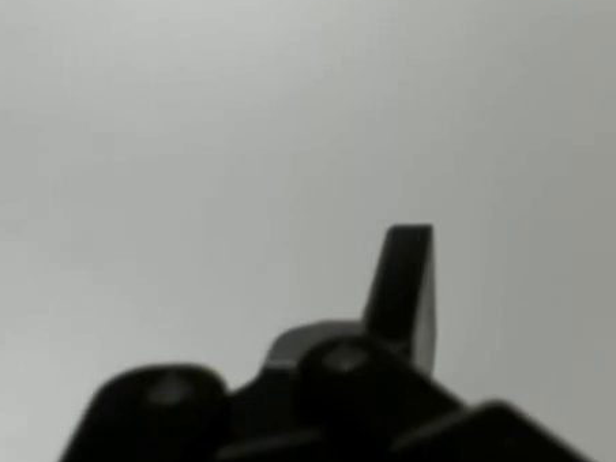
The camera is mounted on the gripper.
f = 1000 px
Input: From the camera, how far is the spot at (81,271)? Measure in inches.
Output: Somewhere near 13.6 in.
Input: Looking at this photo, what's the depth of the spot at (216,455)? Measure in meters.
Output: Estimated at 0.110 m.
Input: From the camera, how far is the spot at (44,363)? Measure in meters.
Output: 0.336 m.
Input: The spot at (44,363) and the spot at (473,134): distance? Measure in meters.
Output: That's roughly 0.169 m.
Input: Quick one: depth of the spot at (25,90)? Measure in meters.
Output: Around 0.365 m.
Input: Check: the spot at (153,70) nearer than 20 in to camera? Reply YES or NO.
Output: YES.
